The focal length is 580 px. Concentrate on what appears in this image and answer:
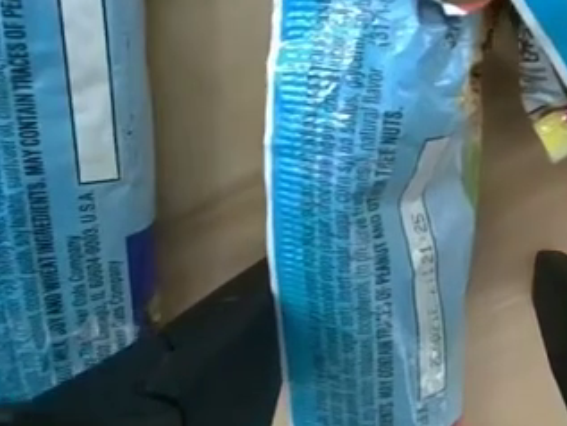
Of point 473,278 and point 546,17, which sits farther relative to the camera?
point 473,278

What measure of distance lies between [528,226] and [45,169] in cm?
7.8

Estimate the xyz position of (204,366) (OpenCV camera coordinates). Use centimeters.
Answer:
(-0.8, 1.7, 6.8)

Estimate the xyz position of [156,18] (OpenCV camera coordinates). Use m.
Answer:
(-0.020, -0.031, 0.097)

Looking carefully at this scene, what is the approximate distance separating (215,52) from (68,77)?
24mm

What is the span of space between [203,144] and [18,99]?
0.099 ft

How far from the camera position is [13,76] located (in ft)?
0.268

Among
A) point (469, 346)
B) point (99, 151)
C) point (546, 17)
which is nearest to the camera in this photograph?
point (546, 17)

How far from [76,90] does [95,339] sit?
0.040 m

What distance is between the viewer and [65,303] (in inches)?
3.78

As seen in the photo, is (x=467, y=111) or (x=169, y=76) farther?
(x=169, y=76)

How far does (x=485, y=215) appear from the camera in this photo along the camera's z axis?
0.329 ft

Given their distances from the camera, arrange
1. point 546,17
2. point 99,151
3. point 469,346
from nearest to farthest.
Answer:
1. point 546,17
2. point 99,151
3. point 469,346

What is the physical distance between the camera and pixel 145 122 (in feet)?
0.301

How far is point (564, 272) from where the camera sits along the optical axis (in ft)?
0.301

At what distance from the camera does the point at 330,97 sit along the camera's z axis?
0.075 meters

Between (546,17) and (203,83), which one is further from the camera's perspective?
(203,83)

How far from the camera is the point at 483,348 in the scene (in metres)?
0.112

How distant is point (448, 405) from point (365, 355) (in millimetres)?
18

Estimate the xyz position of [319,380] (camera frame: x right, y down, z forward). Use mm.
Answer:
(6, 26, 91)

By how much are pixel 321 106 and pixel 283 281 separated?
0.027 metres

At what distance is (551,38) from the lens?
0.221ft

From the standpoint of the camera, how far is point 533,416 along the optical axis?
0.117m
